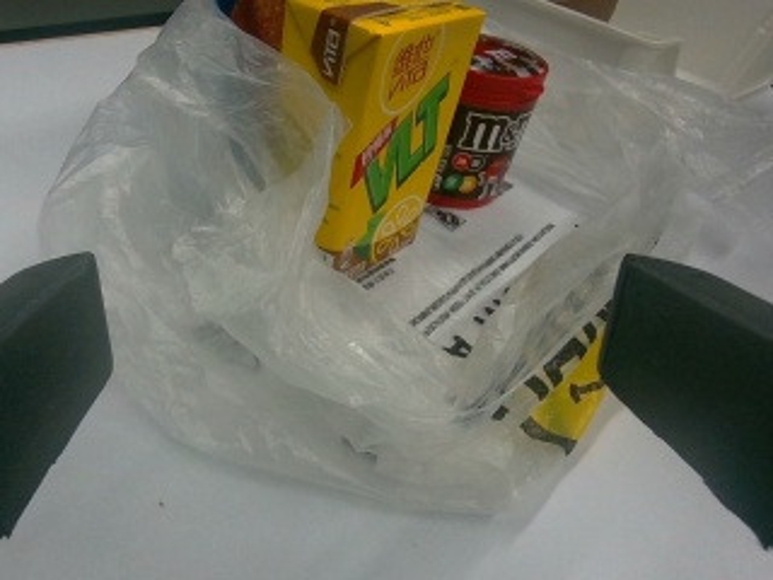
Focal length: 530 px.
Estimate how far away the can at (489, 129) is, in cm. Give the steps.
Physical span ~ 8.3 cm
Opposite edges: (465, 206), (516, 45)
Span in the image = sqrt((516 - 465)**2 + (206 - 45)**2) = 169 px
Distance from the camera = focal length * physical span / span in the image = 530 * 8.3 / 169 = 26.0 cm
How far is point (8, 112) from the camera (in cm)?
30.8
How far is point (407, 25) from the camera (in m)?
0.16
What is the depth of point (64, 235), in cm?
18.3
